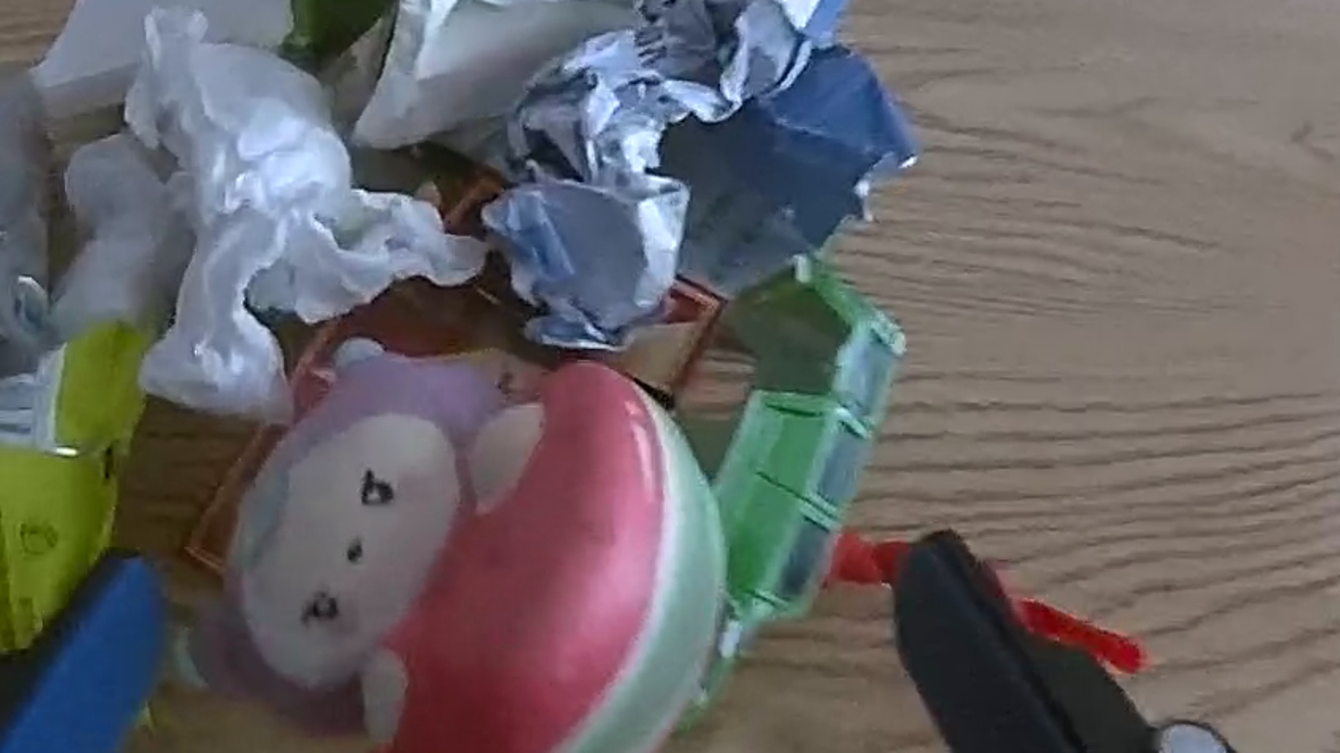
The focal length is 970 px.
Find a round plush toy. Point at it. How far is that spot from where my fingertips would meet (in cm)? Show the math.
Where the fingertips would meet: pixel (538, 560), depth ~ 12.9 cm
Round plush toy: pixel (478, 580), depth ~ 10.3 cm
Forward = object depth - fingertip depth = 10.3 - 12.9 = -2.6 cm
Right of the fingertips ~ -0.7 cm
Down from the fingertips ~ -0.5 cm
Total distance = sqrt(forward**2 + right**2 + down**2) = sqrt((-2.6)**2 + (-0.7)**2 + (-0.5)**2) = 2.7 cm
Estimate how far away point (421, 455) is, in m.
0.12
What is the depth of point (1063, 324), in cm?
19.4
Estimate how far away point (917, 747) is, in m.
0.14
